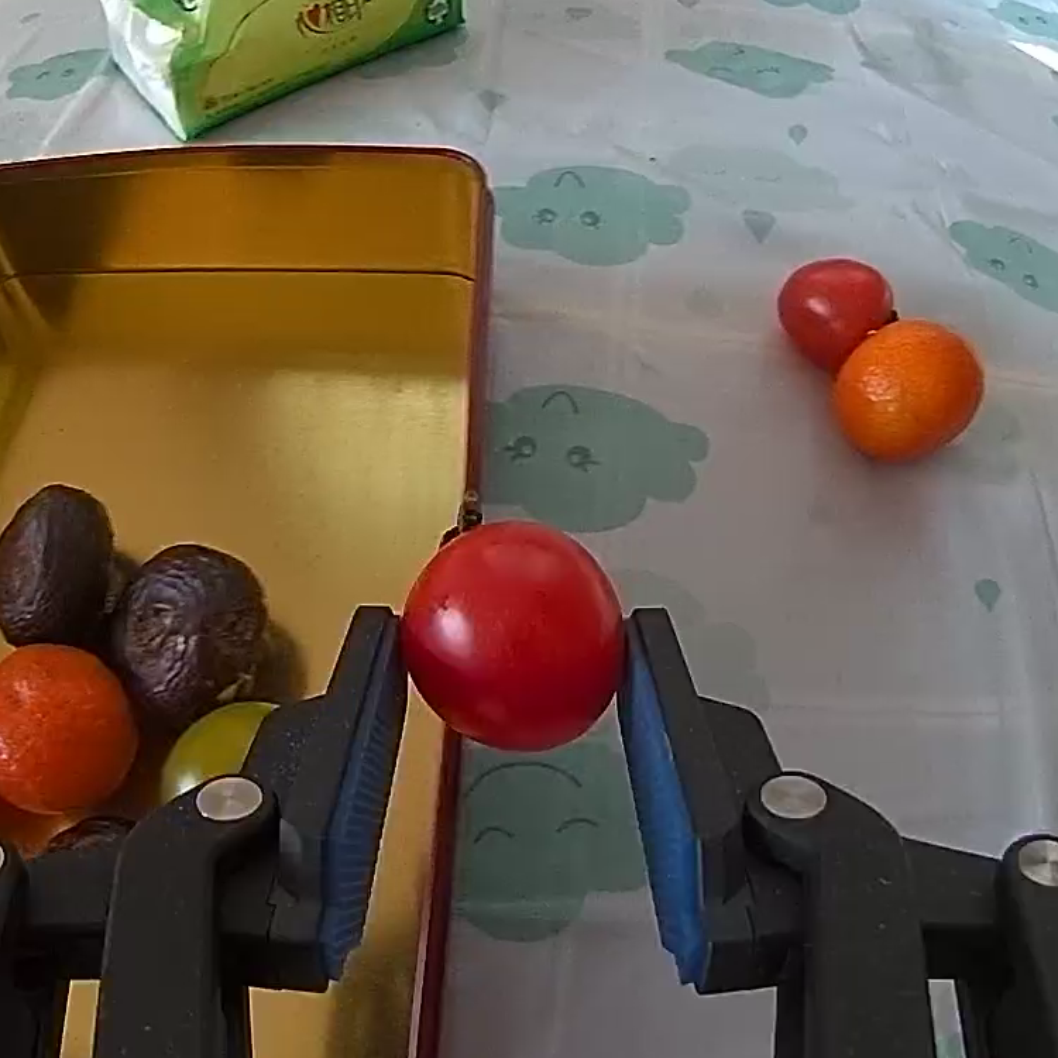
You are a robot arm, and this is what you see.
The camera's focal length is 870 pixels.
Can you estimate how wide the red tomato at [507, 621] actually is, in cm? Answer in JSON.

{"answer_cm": 3.0}

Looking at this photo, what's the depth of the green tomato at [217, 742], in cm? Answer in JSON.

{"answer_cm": 14.6}

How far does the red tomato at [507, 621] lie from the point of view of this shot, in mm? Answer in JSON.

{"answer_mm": 107}

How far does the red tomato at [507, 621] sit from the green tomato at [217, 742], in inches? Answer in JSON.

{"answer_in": 3.0}

